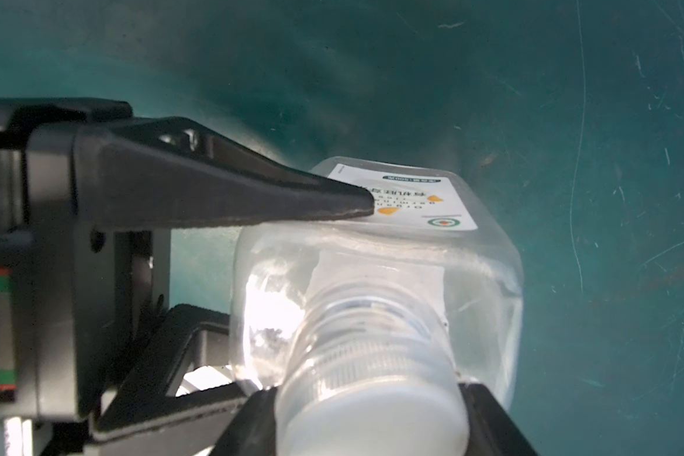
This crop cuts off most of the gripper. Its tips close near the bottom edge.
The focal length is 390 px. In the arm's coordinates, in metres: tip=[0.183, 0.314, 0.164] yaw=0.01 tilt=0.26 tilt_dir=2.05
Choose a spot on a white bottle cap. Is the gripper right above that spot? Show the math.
White bottle cap: pixel (372, 419)
Where the gripper would land: (362, 412)
Gap right in the image ≈ 0.004 m
Gap up in the image ≈ 0.012 m
Image right, in the arm's axes = (cos(yaw), sin(yaw)) = (cos(0.01), sin(0.01)) = (1.000, 0.010)
Image up, in the arm's axes = (-sin(yaw), cos(yaw)) = (-0.010, 1.000)
Move = gap right × image right + gap up × image up = 0.004 × (1.000, 0.010) + 0.012 × (-0.010, 1.000) = (0.004, 0.012) m
Target = tip + move = (0.183, 0.314) + (0.004, 0.012) = (0.187, 0.326) m
Length of the move = √(0.004² + 0.012²) = 0.013 m
Lined up (within 0.02 m)? 0.013 < 0.02, so yes
